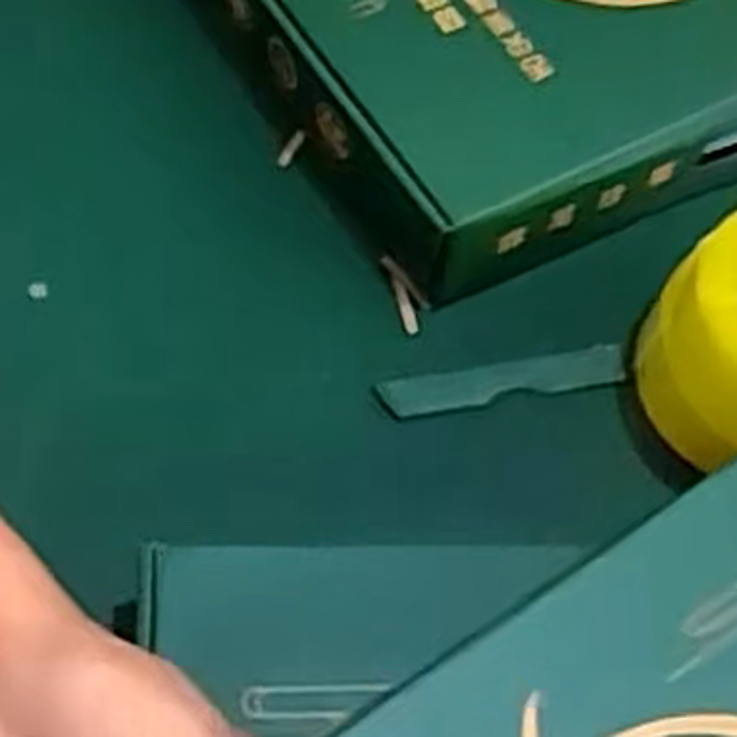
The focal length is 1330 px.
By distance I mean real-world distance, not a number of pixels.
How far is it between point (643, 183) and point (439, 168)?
11.5 cm

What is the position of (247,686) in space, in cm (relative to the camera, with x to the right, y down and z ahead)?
(-4.9, 12.6, 53.3)

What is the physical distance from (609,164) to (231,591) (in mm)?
295

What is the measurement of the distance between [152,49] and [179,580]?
36.7cm

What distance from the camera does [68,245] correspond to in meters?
0.703

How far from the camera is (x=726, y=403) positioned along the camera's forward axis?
25.61 inches

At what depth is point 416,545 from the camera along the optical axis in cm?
57.0

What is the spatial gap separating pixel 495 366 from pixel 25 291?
0.250 metres

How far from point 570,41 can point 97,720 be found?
17.99 inches

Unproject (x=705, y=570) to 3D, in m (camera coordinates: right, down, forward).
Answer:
(0.117, 0.070, 0.481)

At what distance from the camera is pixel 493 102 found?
692 mm

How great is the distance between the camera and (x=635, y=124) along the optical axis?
0.682m

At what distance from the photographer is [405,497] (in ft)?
2.161

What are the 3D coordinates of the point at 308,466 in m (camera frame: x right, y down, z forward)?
(-0.031, 0.049, 0.673)

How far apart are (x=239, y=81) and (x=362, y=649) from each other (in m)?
0.365

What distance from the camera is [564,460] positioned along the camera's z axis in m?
0.672

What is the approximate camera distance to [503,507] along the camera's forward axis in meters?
0.657

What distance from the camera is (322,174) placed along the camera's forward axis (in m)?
0.729
